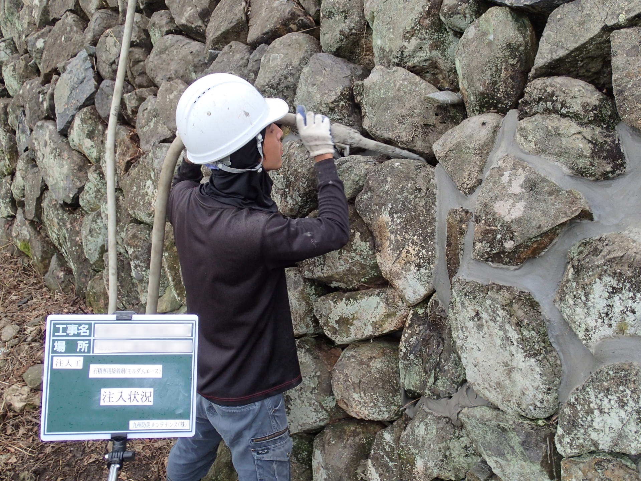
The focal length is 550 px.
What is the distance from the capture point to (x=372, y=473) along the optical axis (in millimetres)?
2029

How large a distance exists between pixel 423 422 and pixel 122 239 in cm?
222

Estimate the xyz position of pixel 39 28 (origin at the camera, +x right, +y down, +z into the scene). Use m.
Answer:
(-2.20, -1.66, 4.33)

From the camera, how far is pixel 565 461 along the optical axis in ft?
4.79

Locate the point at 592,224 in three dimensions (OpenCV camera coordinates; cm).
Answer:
(72, -4, 146)

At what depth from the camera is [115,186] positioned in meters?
2.99

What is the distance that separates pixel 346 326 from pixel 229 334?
19.2 inches

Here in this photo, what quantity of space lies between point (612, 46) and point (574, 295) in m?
0.63

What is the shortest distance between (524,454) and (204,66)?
7.58ft

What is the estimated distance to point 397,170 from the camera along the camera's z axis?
1.89 meters

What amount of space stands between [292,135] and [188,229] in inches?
30.3

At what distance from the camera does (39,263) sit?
14.4 feet

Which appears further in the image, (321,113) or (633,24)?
(321,113)

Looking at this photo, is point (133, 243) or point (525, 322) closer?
point (525, 322)

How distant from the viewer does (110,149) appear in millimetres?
2637

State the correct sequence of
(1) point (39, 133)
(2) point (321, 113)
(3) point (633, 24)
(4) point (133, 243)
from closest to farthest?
(3) point (633, 24), (2) point (321, 113), (4) point (133, 243), (1) point (39, 133)

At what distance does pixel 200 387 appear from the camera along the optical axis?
72.6 inches

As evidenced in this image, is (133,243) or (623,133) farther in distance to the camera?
(133,243)

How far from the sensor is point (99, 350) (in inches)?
54.6

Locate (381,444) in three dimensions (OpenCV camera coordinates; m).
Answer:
(0.22, 0.75, 2.02)

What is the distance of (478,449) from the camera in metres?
1.72

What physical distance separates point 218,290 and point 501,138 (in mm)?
984

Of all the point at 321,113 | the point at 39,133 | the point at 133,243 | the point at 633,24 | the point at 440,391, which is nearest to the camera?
the point at 633,24
